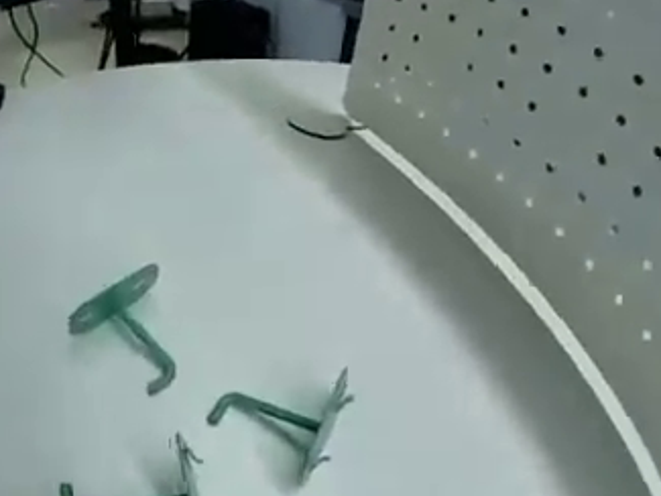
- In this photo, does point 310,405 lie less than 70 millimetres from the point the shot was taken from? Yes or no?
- No.
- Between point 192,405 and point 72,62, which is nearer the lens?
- Point 192,405.
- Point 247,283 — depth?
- Approx. 196 millimetres.
